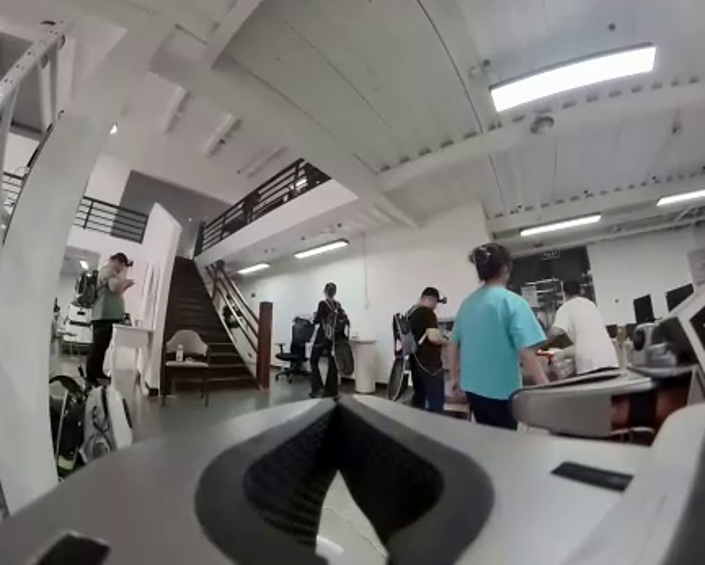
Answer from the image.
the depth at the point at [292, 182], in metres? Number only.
3.600
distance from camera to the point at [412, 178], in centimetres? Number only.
230.3
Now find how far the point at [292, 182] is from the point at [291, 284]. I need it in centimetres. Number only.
195.5
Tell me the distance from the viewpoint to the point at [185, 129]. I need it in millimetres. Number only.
4533
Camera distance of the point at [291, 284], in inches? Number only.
182.9
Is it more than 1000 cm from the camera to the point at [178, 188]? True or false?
False
